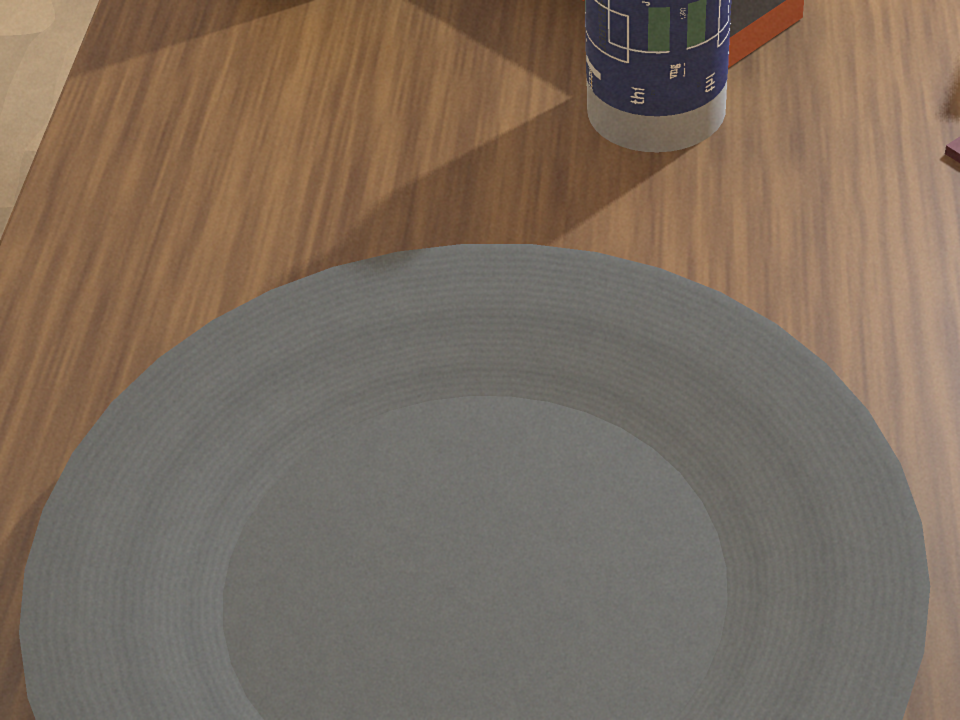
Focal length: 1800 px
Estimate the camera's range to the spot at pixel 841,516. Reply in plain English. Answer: The depth is 0.463 m.
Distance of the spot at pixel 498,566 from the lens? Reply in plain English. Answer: 0.471 m or so.
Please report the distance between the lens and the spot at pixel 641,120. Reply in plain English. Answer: The depth is 0.582 m.
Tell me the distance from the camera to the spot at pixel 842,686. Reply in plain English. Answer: Approximately 0.427 m.
